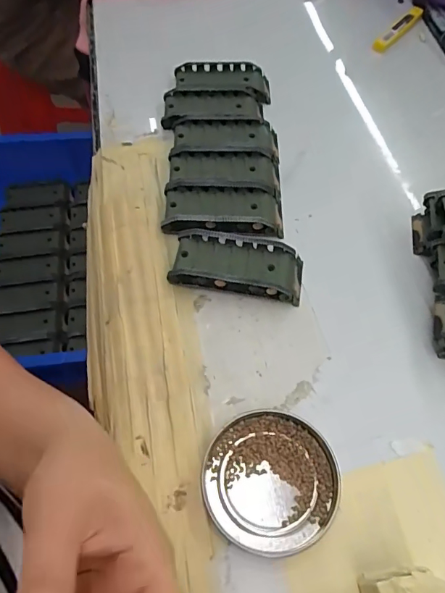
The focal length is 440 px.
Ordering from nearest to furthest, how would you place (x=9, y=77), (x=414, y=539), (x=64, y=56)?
(x=414, y=539) < (x=64, y=56) < (x=9, y=77)

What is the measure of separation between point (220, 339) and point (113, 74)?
562 millimetres

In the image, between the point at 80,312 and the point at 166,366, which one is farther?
the point at 80,312

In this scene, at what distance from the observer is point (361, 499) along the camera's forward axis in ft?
0.84

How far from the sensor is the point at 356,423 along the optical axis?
0.28 meters

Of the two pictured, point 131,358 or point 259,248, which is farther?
point 259,248

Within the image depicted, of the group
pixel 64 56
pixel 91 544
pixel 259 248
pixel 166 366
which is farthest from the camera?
pixel 64 56

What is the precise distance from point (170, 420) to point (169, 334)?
5.9 centimetres

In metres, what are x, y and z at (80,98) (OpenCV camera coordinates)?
(-0.292, -0.407, 0.928)

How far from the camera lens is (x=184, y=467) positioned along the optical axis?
0.876 ft

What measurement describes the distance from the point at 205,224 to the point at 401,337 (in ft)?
0.56

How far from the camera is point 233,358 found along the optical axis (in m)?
0.31

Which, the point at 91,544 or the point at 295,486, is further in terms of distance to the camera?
the point at 295,486

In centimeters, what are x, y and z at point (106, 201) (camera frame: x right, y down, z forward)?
(-10.0, -8.2, 38.8)

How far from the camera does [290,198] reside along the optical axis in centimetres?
38.5

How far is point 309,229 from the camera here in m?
0.37

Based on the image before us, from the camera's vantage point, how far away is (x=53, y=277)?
61.8 centimetres

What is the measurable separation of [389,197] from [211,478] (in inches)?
10.94

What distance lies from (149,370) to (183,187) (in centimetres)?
16.1

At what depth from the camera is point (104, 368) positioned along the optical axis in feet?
0.98

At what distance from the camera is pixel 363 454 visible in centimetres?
27.2

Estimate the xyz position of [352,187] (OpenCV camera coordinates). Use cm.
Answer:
(11.6, -9.7, 39.2)

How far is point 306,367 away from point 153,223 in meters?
0.17
